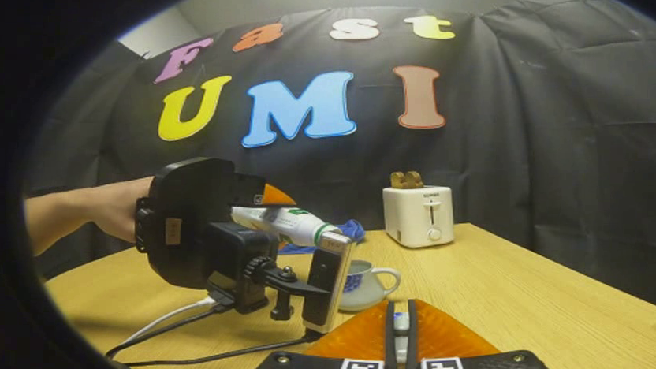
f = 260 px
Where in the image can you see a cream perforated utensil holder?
I can't find the cream perforated utensil holder in this picture.
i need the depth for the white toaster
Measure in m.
0.505 m
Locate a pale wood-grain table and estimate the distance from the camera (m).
(509, 292), 0.231 m
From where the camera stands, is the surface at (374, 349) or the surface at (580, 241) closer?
the surface at (374, 349)
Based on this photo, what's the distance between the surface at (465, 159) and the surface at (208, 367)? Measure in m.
0.854 m
